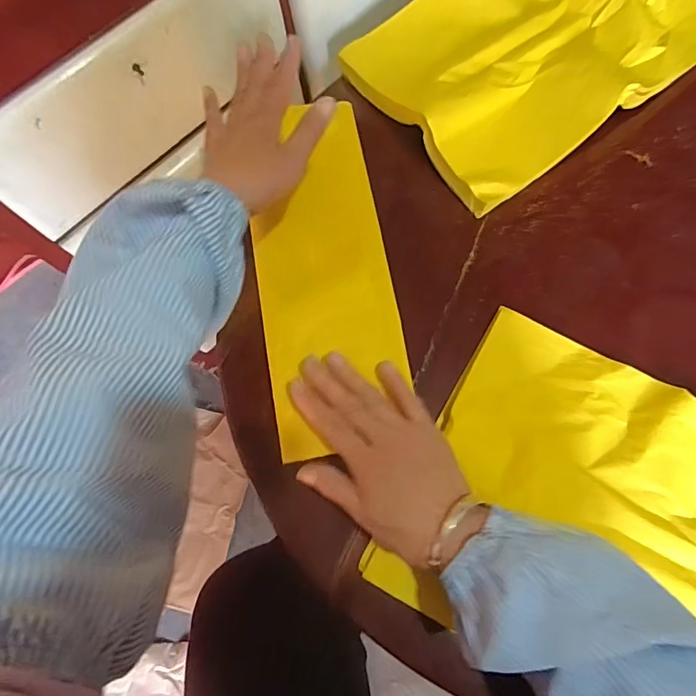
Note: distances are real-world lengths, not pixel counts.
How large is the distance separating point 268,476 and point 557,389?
26.4cm

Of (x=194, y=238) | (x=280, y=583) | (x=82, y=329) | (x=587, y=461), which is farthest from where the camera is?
(x=280, y=583)

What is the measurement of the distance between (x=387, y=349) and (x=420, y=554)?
0.557ft

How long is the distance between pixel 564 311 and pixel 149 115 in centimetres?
44.2

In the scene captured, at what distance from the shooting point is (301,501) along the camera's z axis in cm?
39.7

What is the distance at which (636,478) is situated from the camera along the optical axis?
1.231 feet

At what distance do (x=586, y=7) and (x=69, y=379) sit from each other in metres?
0.61

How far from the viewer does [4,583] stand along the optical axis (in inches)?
8.21

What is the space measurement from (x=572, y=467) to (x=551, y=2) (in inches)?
19.69

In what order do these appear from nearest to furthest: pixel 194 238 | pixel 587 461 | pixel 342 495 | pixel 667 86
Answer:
pixel 194 238, pixel 342 495, pixel 587 461, pixel 667 86

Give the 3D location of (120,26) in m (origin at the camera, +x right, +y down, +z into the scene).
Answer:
(-0.190, -0.267, 0.407)

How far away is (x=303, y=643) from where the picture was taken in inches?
16.48

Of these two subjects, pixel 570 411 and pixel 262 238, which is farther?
pixel 262 238

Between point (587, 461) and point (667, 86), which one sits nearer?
point (587, 461)

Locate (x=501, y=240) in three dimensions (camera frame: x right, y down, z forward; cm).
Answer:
(15.4, -10.6, 46.6)

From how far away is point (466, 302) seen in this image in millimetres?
446

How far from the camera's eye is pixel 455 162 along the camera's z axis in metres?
0.46

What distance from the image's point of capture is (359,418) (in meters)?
0.36

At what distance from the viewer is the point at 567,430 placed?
1.273 ft

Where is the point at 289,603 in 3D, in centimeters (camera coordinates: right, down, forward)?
(-5.5, 24.1, 43.0)

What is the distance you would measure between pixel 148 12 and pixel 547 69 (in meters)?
0.38

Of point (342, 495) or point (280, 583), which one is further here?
point (280, 583)

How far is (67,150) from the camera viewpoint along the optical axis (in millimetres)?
435
